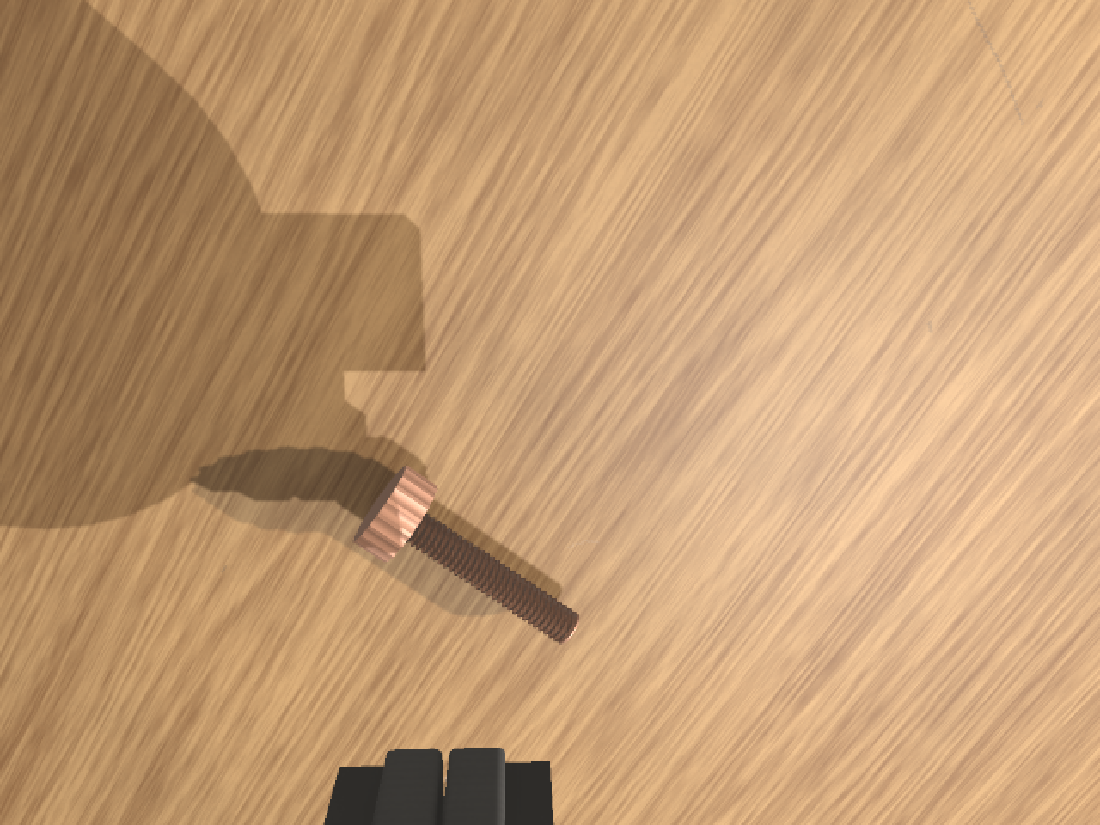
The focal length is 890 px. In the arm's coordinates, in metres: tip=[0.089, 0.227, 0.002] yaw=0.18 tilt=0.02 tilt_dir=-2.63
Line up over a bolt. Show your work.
Bolt: pixel (461, 557)
Where the gripper would land: (473, 585)
Gap right in the picture ≈ -0.002 m
Gap up in the picture ≈ 0.007 m
Picture right, in the arm's axes = (cos(yaw), sin(yaw)) = (cos(0.18), sin(0.18)) = (0.984, 0.179)
Picture up, in the arm's axes = (-sin(yaw), cos(yaw)) = (-0.179, 0.984)
Move = gap right × picture right + gap up × picture up = -0.002 × (0.984, 0.179) + 0.007 × (-0.179, 0.984) = (-0.003, 0.007) m
Goal = tip + move = (0.089, 0.227) + (-0.003, 0.007) = (0.086, 0.234) m
Distance to move = √((-0.003)² + 0.007²) = 0.008 m
Lined up before the move (within 0.02 m)? 0.008 < 0.02, so yes
